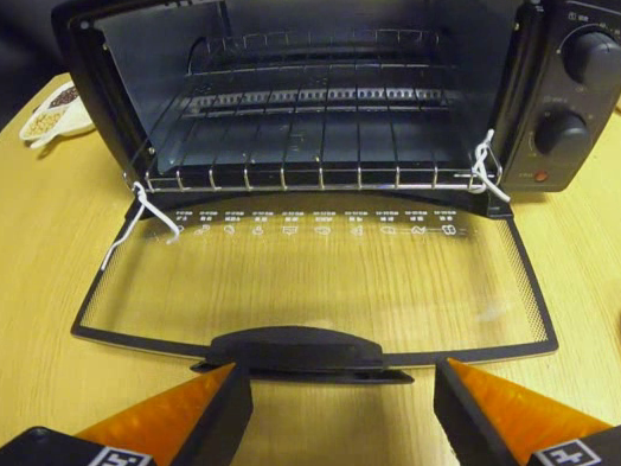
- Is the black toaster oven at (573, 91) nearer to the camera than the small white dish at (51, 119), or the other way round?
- the black toaster oven
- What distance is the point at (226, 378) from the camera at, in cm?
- 13.6 cm
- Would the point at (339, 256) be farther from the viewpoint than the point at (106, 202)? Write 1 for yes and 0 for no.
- 0
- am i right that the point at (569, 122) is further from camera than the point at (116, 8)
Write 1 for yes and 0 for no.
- 1
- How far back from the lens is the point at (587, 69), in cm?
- 15.5 cm
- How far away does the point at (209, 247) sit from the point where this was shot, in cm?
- 28.1 cm
